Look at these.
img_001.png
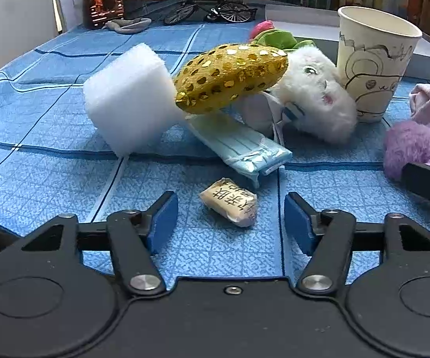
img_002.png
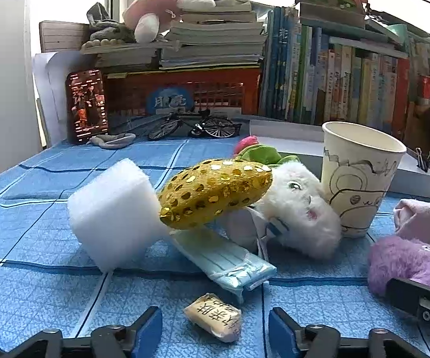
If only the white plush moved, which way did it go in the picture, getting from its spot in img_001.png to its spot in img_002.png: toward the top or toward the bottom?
Toward the bottom

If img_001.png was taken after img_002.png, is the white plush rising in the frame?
Yes

